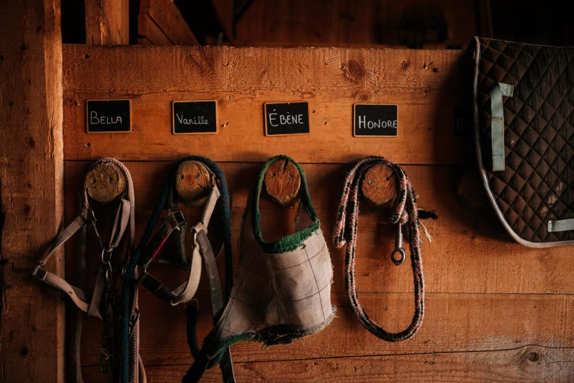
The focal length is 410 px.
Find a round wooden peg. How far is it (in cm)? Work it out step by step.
Pixel: (283, 183)
Edge pixels: (279, 160), (286, 207)
Apparent span = √((286 - 279)² + (207 - 160)²) = 48 px
True span ≈ 9.5 cm
Depth = focal length × true span / apparent span = 410 × 9.5 / 48 = 81.1 cm
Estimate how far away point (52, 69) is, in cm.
80.4
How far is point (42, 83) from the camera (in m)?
0.791
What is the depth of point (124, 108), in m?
0.828
